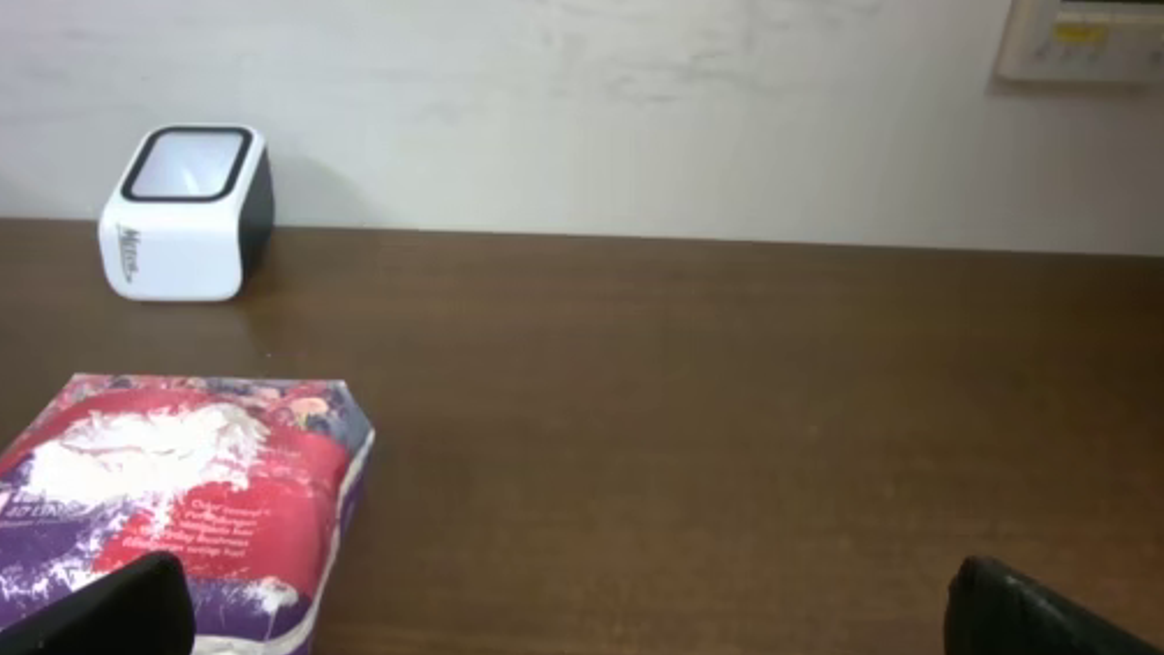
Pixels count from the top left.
the scanner at (186, 209) aperture needed = 4.4 inches.
